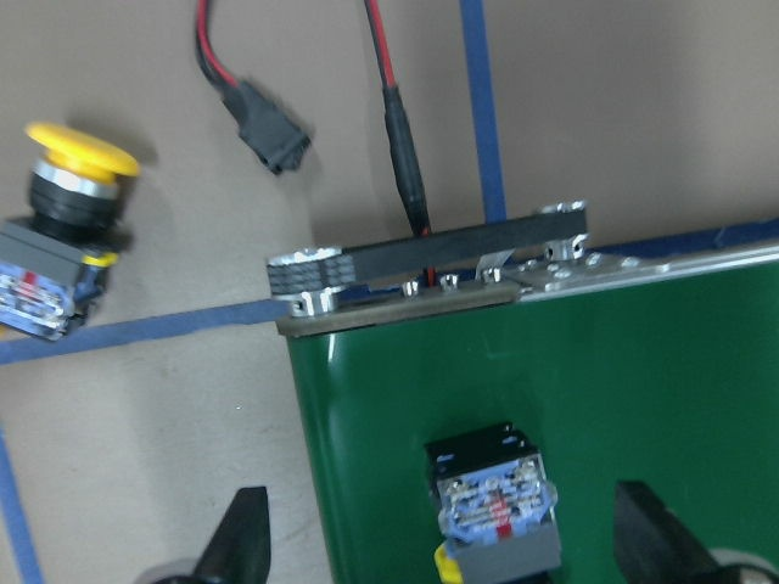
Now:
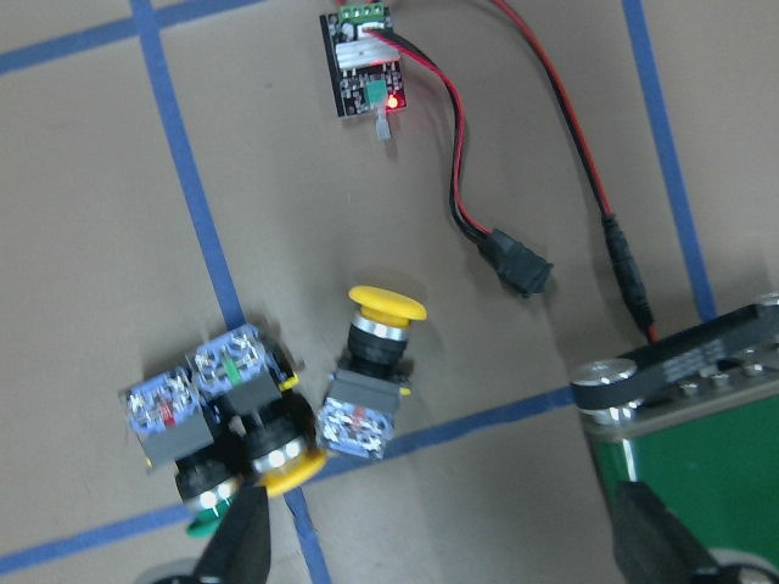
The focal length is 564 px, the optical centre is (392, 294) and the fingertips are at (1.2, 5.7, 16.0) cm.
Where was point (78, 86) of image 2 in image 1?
out of view
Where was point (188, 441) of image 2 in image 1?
out of view
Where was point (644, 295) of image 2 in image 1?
[421, 188]
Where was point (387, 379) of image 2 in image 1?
[73, 243]
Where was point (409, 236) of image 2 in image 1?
[140, 76]
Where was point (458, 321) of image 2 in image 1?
[194, 193]
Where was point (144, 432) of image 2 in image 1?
out of view
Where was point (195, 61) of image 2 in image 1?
out of view
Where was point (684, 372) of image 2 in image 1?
[407, 267]
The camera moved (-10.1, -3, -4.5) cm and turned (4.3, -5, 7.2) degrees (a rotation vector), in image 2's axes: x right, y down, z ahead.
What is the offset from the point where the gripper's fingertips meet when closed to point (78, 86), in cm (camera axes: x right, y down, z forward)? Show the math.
Same point in image 1: out of view, so can't triangulate
Depth by eye ≈ 28.1 cm
Right of the camera = (x - centre x) · depth / focal length = (78 - 392) · 28.1 / 564 = -15.6 cm
Down from the camera = (y - centre y) · depth / focal length = (86 - 294) · 28.1 / 564 = -10.4 cm
Offset = (right, down, depth) - fingertips = (-15.6, -10.4, 28.1) - (1.2, 5.7, 16.0) = (-16.8, -16.1, 12.1) cm
Is that point where the fingertips would close? no
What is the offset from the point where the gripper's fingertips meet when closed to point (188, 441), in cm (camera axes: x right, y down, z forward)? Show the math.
Same point in image 1: out of view, so can't triangulate
Depth by eye ≈ 26.3 cm
Right of the camera = (x - centre x) · depth / focal length = (188 - 392) · 26.3 / 564 = -9.5 cm
Down from the camera = (y - centre y) · depth / focal length = (441 - 294) · 26.3 / 564 = 6.9 cm
Offset = (right, down, depth) - fingertips = (-9.5, 6.9, 26.3) - (1.2, 5.7, 16.0) = (-10.7, 1.2, 10.3) cm
Is that point where the fingertips would close? no
